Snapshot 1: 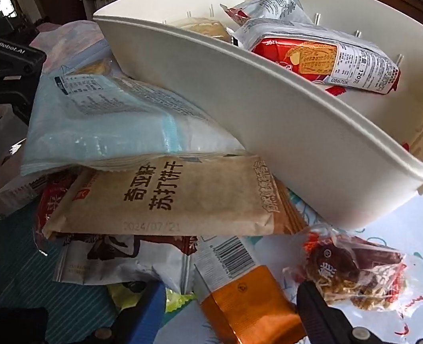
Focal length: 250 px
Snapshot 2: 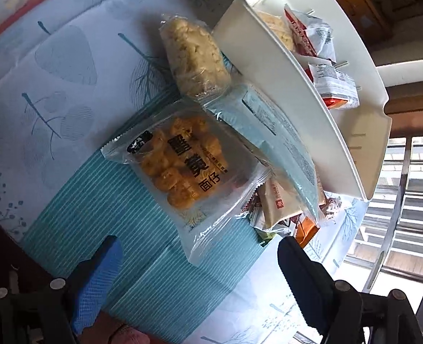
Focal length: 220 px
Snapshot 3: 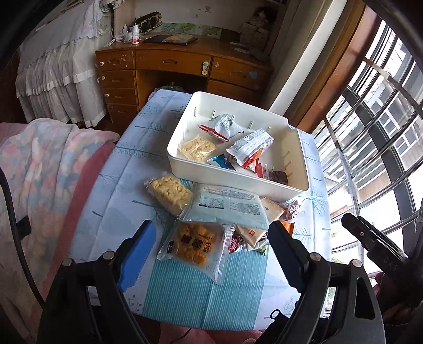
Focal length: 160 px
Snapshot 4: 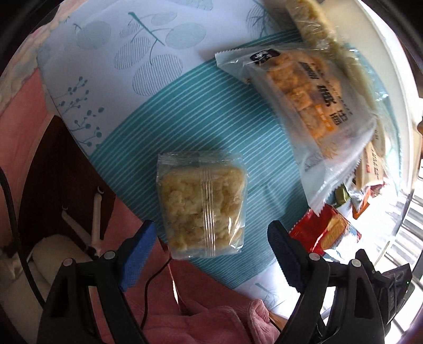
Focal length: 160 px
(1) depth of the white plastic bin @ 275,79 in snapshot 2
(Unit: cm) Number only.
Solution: 25.1
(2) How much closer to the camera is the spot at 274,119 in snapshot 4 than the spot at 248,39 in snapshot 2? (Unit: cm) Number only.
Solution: 10.1
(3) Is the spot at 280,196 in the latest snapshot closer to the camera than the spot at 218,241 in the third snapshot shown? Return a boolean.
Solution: True
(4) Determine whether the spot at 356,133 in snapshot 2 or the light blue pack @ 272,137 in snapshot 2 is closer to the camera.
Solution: light blue pack @ 272,137 in snapshot 2
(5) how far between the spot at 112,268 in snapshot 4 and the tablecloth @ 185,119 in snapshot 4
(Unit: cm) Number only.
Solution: 11.0
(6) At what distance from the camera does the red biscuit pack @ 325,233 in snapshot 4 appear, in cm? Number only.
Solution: 13.2
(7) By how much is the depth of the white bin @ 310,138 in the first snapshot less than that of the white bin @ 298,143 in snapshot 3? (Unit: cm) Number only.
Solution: 29.6
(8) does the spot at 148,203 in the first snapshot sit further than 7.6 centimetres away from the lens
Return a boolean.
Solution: True
